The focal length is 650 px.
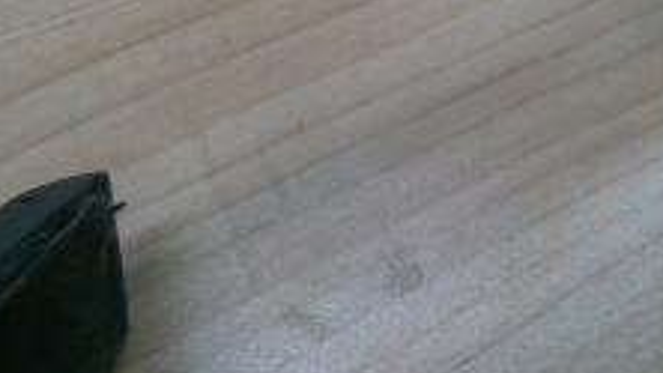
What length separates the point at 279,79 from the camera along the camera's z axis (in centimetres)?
11.3

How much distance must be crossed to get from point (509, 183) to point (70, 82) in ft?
0.254

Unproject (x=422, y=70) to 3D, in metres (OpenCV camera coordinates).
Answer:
(0.016, -0.021, 0.112)

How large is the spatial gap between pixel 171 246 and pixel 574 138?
67 millimetres

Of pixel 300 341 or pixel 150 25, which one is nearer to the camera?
pixel 300 341

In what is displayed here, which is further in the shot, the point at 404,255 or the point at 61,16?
the point at 61,16

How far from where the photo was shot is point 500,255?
3.84 inches

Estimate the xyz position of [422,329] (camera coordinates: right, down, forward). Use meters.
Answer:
(0.013, 0.021, 0.094)

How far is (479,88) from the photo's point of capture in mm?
110

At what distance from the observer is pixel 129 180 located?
106 millimetres

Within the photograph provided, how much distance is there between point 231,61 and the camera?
0.115m

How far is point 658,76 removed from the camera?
10.9 centimetres

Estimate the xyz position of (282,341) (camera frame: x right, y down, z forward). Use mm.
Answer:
(-7, 22, 94)

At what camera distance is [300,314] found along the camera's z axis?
0.096 m

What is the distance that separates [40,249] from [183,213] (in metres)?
0.035

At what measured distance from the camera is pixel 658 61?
0.363 feet

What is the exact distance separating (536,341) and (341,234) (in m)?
0.032

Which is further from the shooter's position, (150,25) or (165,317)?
(150,25)

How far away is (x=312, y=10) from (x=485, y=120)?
0.038 metres

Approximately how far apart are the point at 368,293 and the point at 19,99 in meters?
0.069

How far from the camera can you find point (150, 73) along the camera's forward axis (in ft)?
0.376
